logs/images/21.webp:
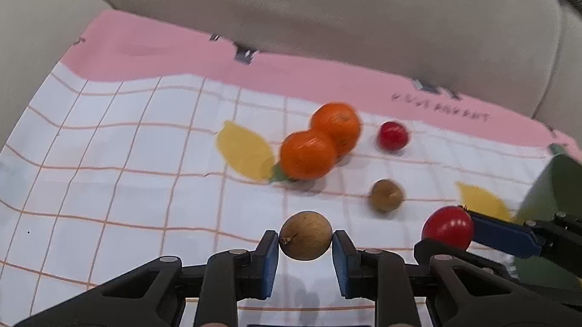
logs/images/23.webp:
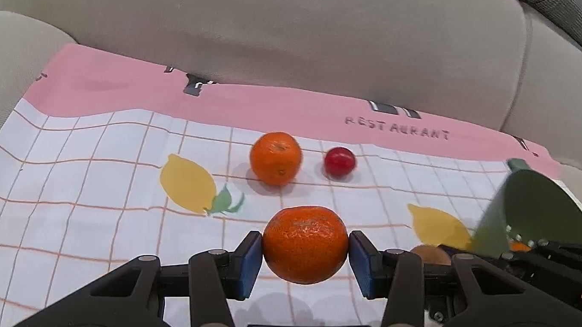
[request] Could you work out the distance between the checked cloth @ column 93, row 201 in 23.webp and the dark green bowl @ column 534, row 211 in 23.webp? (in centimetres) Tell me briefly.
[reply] 45.0cm or so.
